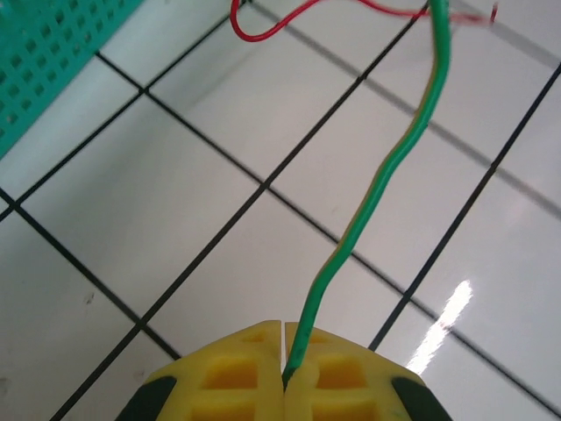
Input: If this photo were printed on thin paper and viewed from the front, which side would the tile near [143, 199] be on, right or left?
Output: left
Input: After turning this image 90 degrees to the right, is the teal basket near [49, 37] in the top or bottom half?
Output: top
